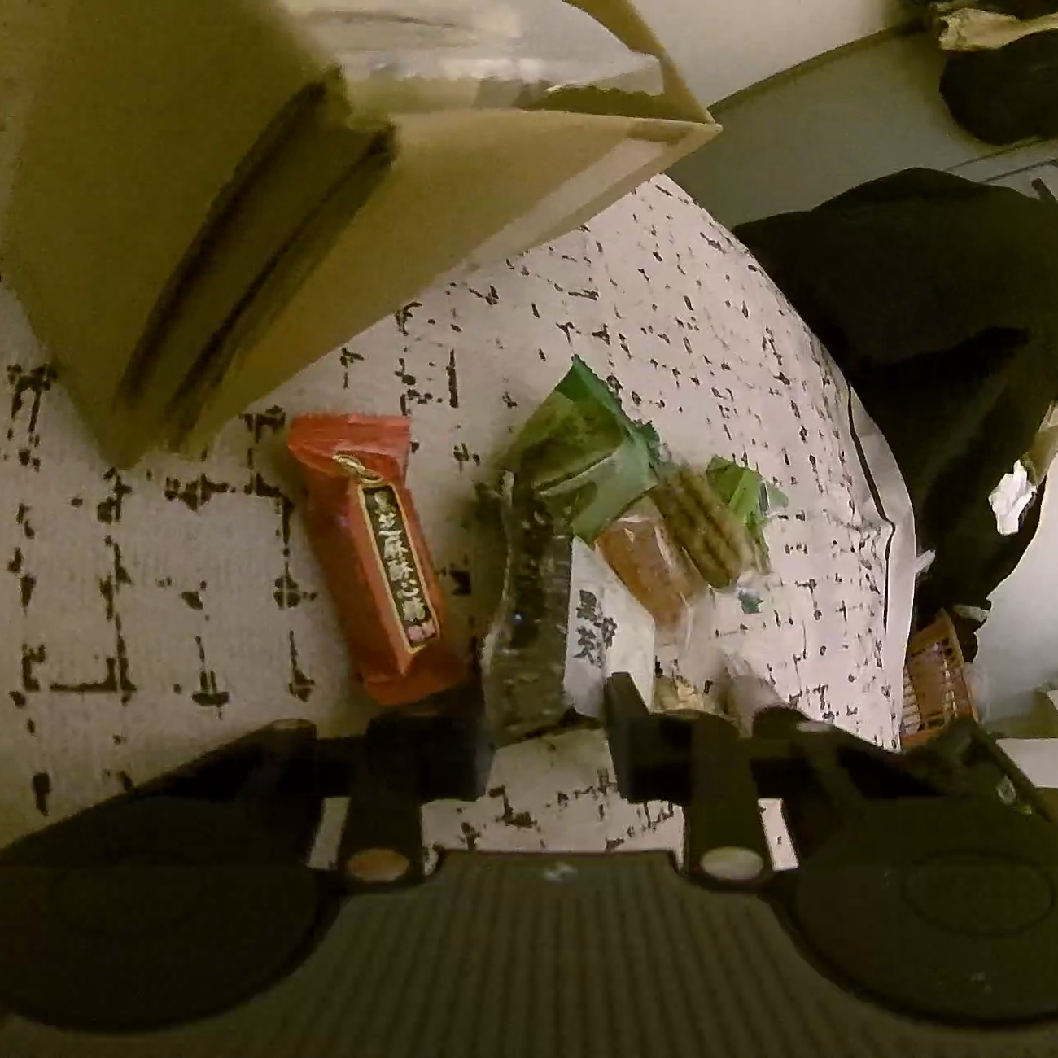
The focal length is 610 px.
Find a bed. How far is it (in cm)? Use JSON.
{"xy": [72, 586], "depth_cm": 8.3}
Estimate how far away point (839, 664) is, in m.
0.35
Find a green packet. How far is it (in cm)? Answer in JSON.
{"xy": [586, 463], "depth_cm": 15.9}
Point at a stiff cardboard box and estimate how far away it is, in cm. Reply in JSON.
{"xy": [219, 212], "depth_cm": 4.5}
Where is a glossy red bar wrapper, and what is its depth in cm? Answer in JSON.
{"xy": [370, 561], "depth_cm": 12.1}
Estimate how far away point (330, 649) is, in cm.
12.2
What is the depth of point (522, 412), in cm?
19.4
